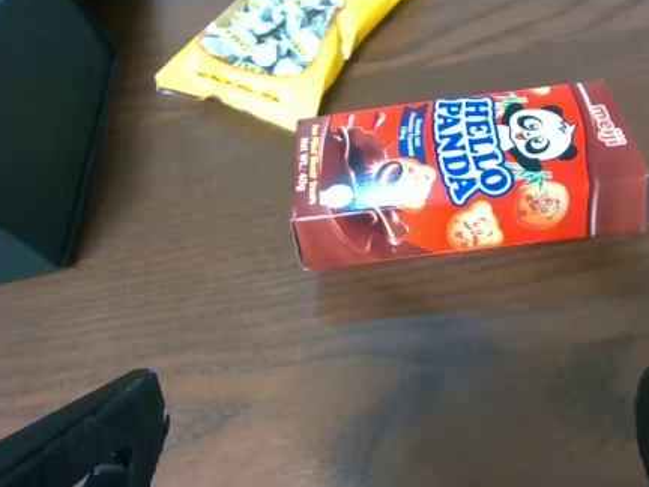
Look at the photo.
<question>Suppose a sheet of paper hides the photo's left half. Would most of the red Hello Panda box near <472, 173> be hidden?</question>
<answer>No.</answer>
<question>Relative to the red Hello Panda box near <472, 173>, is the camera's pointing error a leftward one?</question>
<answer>Yes.</answer>
